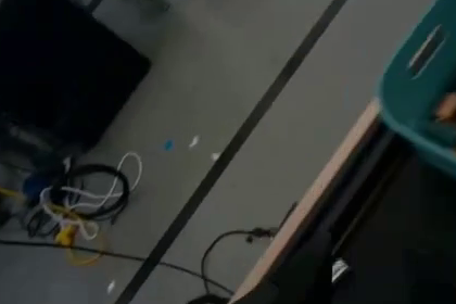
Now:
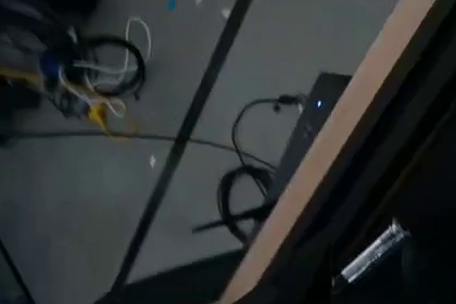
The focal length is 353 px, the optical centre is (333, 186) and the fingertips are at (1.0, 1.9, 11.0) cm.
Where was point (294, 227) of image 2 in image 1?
[283, 249]
